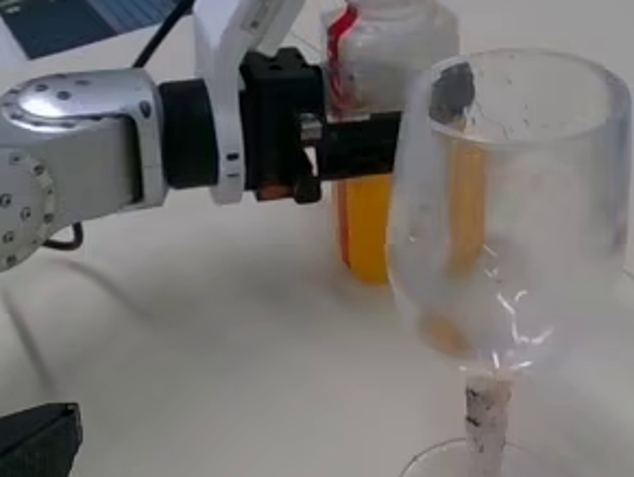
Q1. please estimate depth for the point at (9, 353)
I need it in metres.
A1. Approx. 0.419m.

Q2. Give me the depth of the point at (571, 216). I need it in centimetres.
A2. Approx. 22.7cm.

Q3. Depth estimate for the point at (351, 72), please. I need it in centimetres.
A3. Approx. 38.6cm.

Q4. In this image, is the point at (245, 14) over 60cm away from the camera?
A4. No.

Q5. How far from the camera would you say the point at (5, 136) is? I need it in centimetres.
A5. Approx. 33.5cm.

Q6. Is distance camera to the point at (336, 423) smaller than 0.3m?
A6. No.

